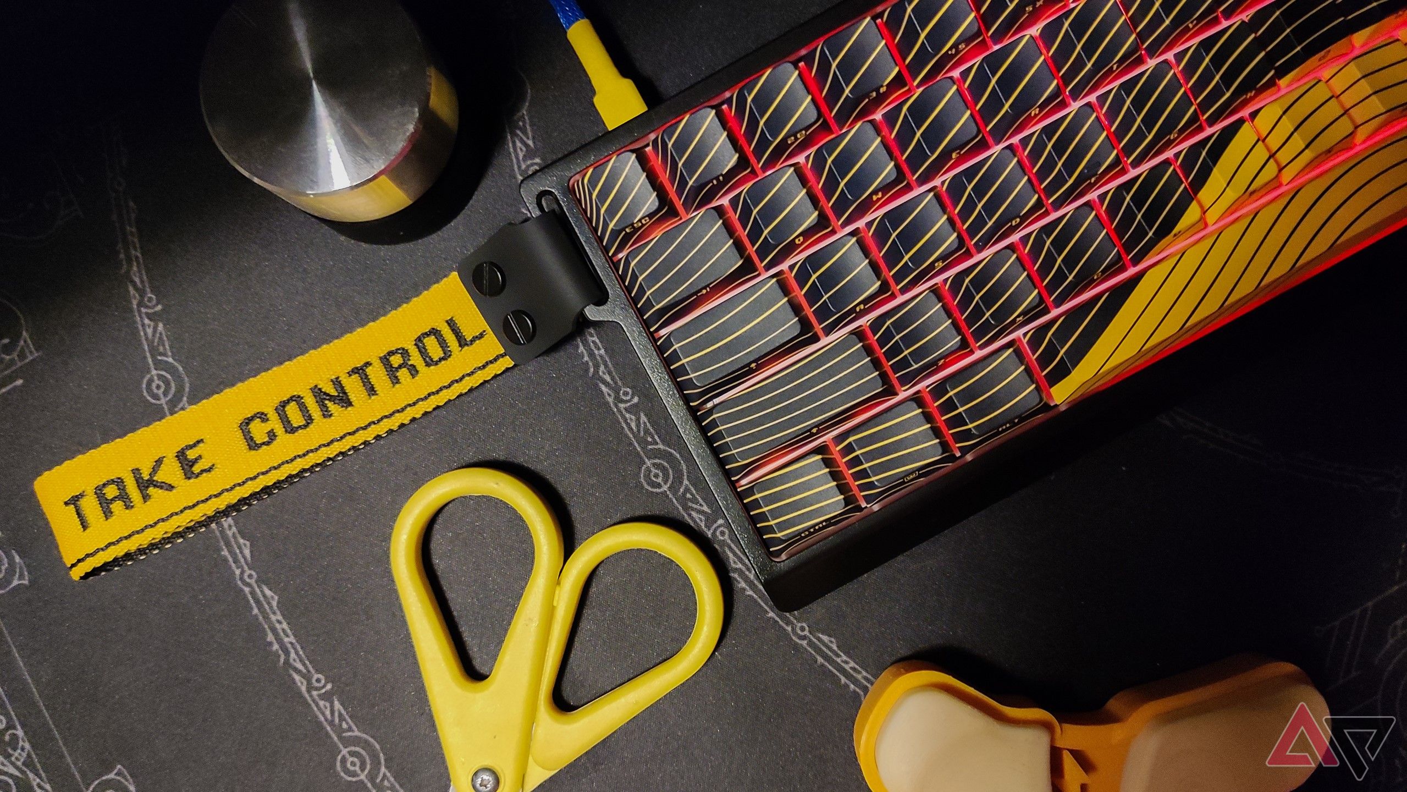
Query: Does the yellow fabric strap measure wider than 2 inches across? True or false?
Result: false
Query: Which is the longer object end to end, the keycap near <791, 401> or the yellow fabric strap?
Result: yellow fabric strap
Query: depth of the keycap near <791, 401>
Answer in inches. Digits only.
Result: 8.7
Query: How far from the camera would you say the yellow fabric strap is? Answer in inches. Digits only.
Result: 9.8
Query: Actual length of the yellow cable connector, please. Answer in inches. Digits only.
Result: 1.1
